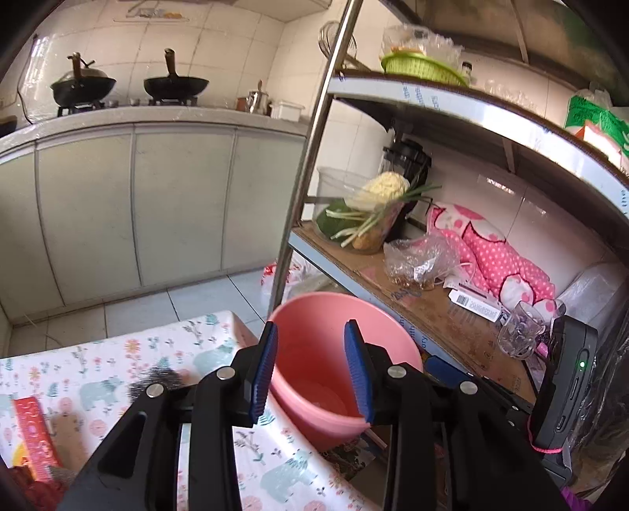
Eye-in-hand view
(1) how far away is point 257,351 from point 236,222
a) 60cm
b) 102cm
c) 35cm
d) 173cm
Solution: b
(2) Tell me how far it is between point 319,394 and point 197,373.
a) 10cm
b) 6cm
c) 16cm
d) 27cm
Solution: d
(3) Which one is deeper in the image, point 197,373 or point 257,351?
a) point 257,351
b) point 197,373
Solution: b
